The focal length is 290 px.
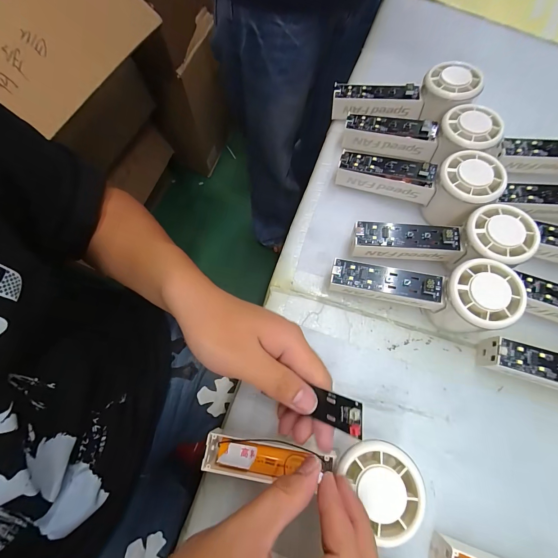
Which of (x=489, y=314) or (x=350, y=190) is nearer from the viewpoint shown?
(x=489, y=314)

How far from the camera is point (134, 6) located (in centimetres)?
53.1

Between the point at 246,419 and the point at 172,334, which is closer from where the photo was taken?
the point at 246,419

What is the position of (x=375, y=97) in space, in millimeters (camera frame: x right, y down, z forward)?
(109, -204, 326)

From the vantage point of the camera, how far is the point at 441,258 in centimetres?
28.4

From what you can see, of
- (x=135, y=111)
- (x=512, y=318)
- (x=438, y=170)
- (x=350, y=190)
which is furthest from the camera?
(x=135, y=111)

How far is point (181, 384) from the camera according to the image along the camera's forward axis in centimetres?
40.1

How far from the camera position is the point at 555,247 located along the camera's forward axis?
28.0cm

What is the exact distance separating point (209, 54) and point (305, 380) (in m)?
0.968

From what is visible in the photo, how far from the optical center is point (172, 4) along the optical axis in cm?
94.7

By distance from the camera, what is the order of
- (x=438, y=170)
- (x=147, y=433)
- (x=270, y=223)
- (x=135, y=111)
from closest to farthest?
(x=438, y=170), (x=147, y=433), (x=135, y=111), (x=270, y=223)

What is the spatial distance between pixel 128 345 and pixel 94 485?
0.158m

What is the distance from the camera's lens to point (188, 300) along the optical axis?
21.5 cm

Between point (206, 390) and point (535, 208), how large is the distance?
1.456 feet

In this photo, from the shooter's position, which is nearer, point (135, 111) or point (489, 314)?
point (489, 314)

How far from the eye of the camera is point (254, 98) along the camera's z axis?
0.519 meters

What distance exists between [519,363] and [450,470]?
108mm

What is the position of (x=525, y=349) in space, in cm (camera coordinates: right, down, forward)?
(20.8, 5.9, 24.4)

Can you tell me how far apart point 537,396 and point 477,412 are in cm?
5.9

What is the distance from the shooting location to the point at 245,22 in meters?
0.397

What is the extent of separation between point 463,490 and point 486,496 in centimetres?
2.1

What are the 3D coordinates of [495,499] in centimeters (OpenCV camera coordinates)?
(18.1, 18.5, 24.2)

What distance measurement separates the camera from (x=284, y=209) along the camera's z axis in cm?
89.3
